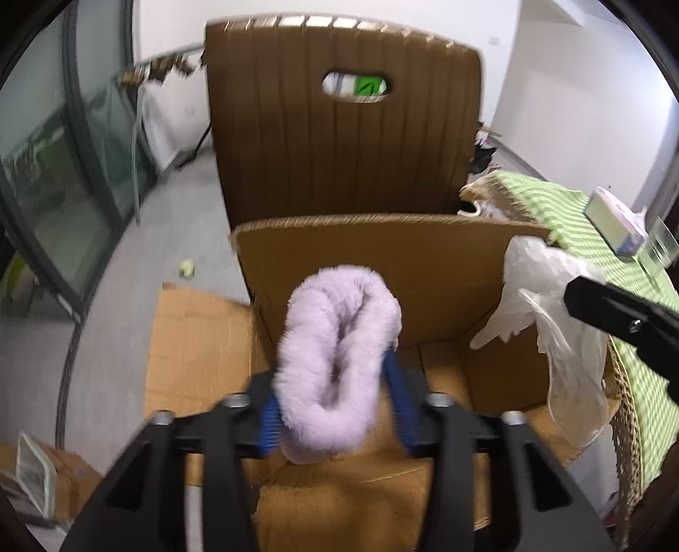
What distance separates the spot at x=481, y=146 from the camera?
a) 1.182 m b) 0.779 m

a

What distance separates the spot at x=267, y=489 from the camera?
a) 0.138 m b) 0.076 m c) 0.042 m

a

What distance separates the spot at x=456, y=232 from the camera?
a) 0.190 m b) 0.267 m c) 0.377 m

a

What distance separates the spot at x=320, y=505 from the camera?
a) 0.120 m b) 0.061 m c) 0.085 m

a

What distance separates the spot at x=508, y=400 from the camera?
a) 0.266 m b) 0.146 m

a

What distance separates the spot at x=260, y=74 from the camera?
a) 0.224 m b) 0.137 m

a

